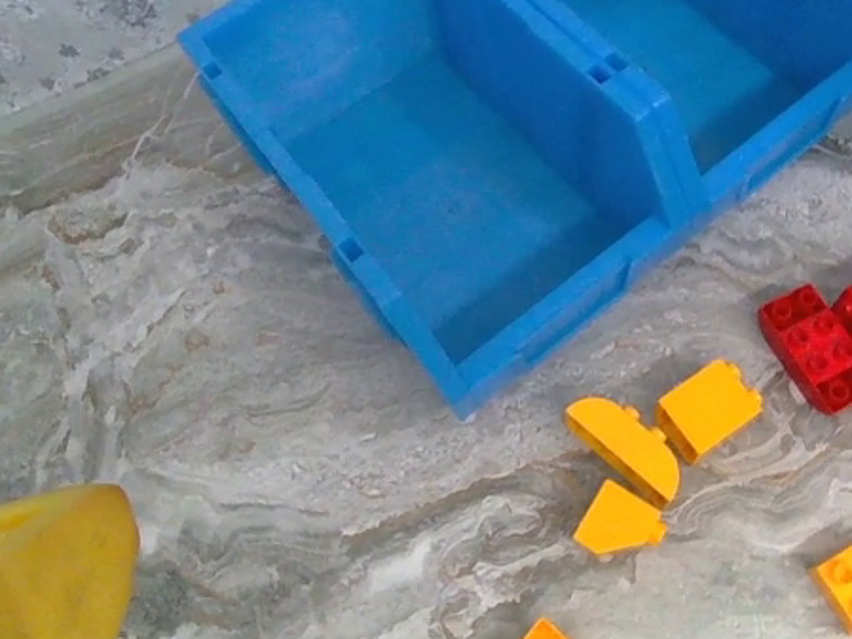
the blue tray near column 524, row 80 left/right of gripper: Right
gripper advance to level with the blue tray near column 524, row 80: 35 centimetres
